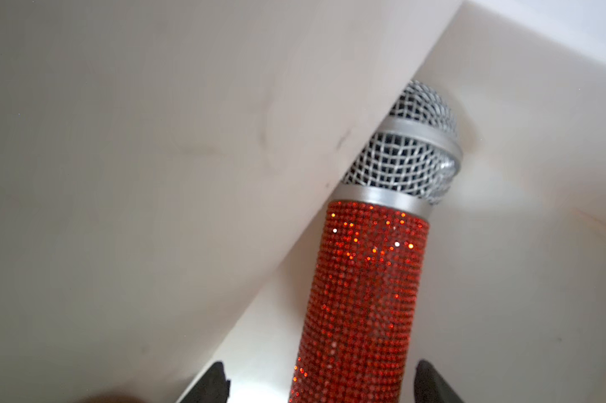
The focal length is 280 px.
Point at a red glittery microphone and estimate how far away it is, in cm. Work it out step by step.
Position in the image: (364, 315)
Endpoints: (316, 267), (417, 292)
Span in the image = √((417 - 316)² + (292 - 267)²) = 104 px
Physical span ≈ 3.6 cm
Distance = focal length · physical span / span in the image = 280 · 3.6 / 104 = 9.7 cm
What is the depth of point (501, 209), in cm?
13.3
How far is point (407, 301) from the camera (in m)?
0.095
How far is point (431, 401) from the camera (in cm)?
8.0
